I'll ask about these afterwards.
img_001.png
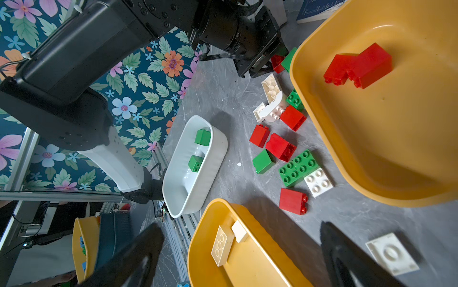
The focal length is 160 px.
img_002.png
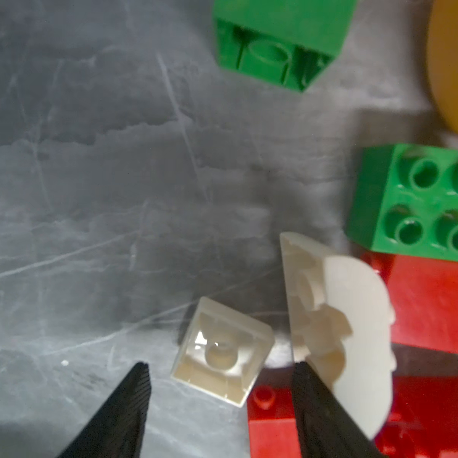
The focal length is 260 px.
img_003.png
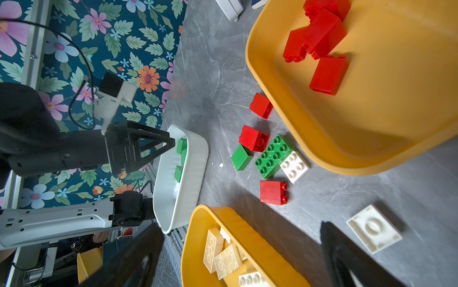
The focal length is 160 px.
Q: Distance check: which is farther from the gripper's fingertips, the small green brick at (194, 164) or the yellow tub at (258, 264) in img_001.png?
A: the small green brick
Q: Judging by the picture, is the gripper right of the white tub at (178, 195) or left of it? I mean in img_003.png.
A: right
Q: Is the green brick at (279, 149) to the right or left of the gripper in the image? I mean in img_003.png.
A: right
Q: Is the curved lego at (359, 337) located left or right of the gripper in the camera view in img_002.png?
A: right
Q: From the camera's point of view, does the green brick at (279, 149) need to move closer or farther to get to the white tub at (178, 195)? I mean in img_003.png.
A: farther
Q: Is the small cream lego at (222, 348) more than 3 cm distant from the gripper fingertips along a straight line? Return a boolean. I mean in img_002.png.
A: false
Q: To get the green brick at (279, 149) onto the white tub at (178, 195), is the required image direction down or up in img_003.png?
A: down
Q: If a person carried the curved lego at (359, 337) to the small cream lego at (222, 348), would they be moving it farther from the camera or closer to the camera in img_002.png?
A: farther
